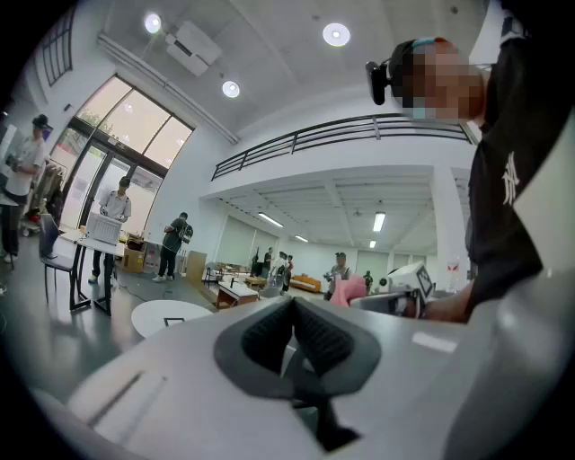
(1) What is the depth value of the spot at x=213, y=281, in metres?
Solution: 4.28m
(2) What's the camera's distance to the spot at x=286, y=169, in metres?
Solution: 2.21m
(3) Tell me the distance from the viewpoint to the spot at x=182, y=259. Report lengths in metres.
Solution: 3.14m
(4) Depth of the spot at x=410, y=210 from the viewer, in metres?
Solution: 2.44m
(5) Camera-wise, the spot at x=207, y=210 or the spot at x=340, y=169, which is closer?
Solution: The spot at x=340, y=169
(6) quick q: the spot at x=197, y=119 under 2m from the cam?
Solution: No
